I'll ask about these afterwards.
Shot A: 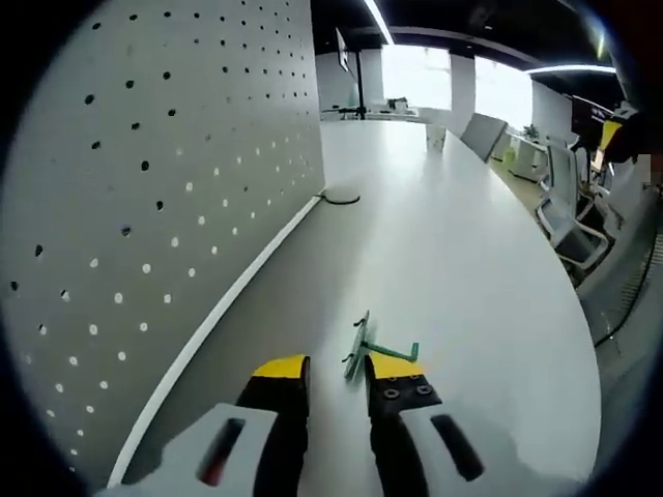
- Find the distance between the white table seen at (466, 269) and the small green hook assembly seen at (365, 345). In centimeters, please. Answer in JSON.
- {"estimate_cm": 12.5}
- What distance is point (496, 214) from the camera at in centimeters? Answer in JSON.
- {"estimate_cm": 25.8}
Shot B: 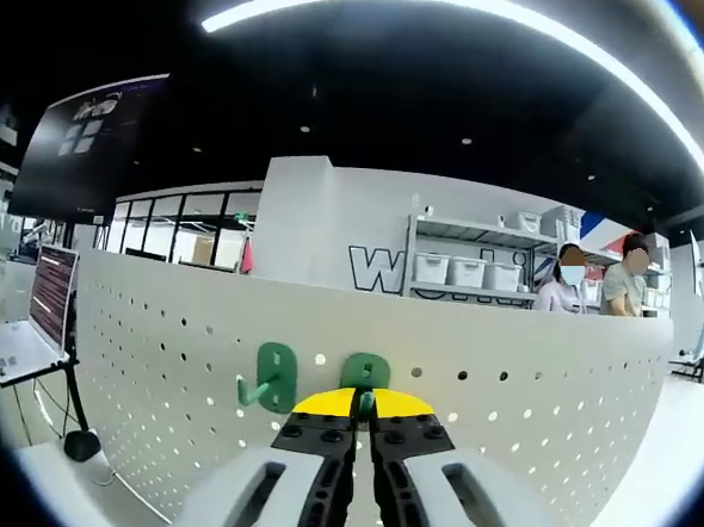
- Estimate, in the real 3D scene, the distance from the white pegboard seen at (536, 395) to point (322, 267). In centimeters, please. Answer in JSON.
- {"estimate_cm": 255.2}
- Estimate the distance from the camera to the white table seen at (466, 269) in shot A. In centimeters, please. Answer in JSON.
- {"estimate_cm": 17.9}
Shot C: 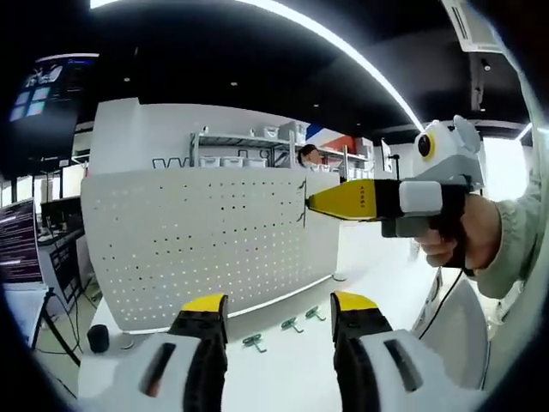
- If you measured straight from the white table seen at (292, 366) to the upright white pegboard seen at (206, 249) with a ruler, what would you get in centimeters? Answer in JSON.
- {"estimate_cm": 29.6}
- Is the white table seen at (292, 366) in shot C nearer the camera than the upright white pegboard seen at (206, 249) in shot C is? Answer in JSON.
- {"estimate": true}
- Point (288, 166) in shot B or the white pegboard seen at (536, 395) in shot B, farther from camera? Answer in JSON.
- {"estimate": "point (288, 166) in shot B"}
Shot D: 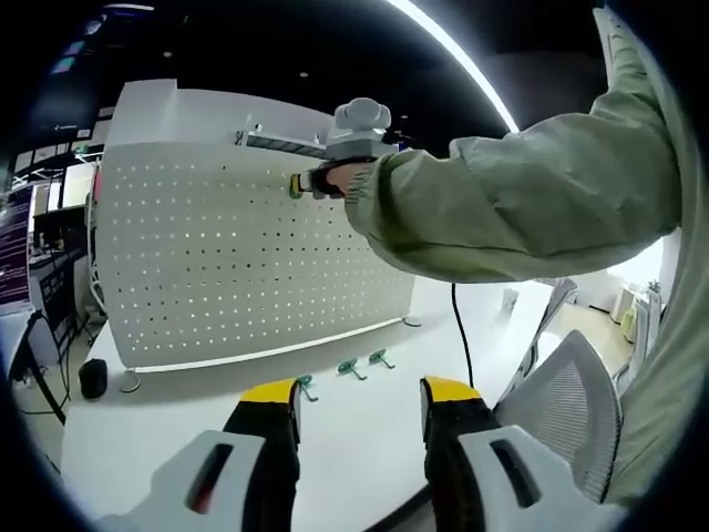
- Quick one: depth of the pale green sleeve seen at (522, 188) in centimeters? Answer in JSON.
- {"estimate_cm": 11.4}
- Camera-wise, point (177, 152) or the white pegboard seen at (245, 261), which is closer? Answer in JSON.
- {"estimate": "point (177, 152)"}
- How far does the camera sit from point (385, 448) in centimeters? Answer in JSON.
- {"estimate_cm": 23.4}
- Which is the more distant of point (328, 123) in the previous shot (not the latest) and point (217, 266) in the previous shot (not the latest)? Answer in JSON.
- {"estimate": "point (328, 123) in the previous shot (not the latest)"}
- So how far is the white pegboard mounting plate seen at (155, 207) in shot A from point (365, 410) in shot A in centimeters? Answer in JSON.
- {"estimate_cm": 16.3}
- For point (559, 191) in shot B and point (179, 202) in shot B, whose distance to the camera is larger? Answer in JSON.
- {"estimate": "point (179, 202) in shot B"}
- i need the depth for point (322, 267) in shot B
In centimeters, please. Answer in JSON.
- {"estimate_cm": 262.3}
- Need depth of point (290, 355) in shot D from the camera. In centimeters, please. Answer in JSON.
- {"estimate_cm": 42.1}
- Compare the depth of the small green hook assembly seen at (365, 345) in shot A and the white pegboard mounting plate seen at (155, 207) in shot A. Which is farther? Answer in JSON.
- {"estimate": "small green hook assembly"}
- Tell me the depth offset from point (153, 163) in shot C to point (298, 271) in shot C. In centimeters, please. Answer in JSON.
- {"estimate_cm": -163.8}
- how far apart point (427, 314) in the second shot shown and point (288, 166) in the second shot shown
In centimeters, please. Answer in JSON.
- {"estimate_cm": 297.3}
